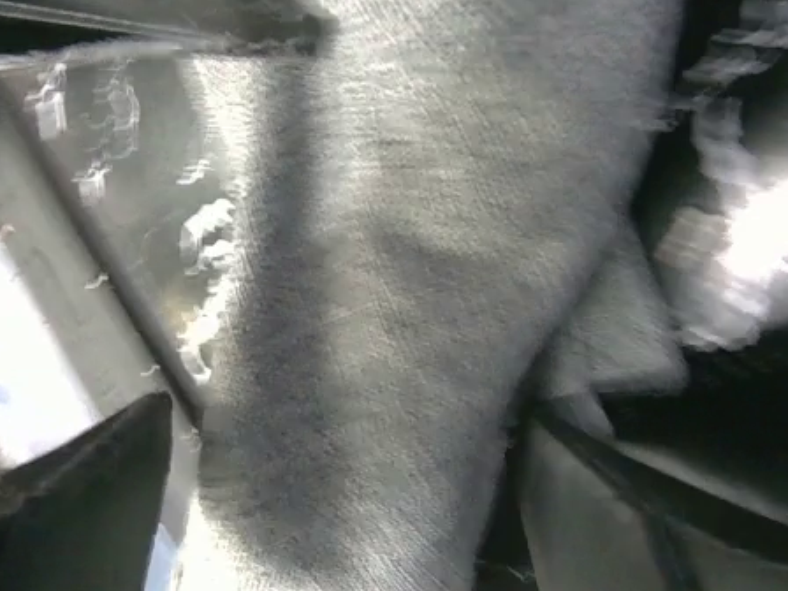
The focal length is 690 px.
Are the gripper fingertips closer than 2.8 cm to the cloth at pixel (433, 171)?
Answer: no
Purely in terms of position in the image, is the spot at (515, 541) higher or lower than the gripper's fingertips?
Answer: lower
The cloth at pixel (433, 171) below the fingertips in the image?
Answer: no
